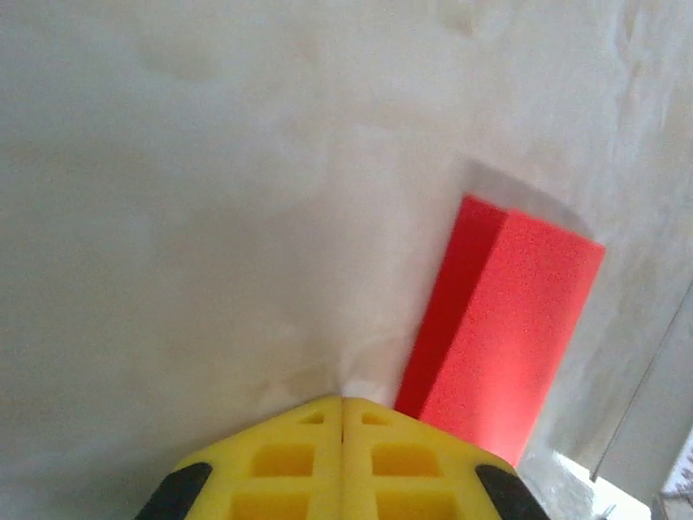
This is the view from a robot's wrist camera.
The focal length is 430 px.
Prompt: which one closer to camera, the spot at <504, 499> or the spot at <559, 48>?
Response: The spot at <504, 499>

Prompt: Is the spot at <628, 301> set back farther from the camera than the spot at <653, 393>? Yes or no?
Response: No

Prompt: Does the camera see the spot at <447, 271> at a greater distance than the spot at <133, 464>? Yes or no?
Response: Yes

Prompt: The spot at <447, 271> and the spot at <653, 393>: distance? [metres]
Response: 0.353 m

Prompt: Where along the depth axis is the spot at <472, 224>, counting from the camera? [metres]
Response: 0.099 m

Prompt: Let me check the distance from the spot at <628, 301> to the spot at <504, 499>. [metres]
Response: 0.234 m

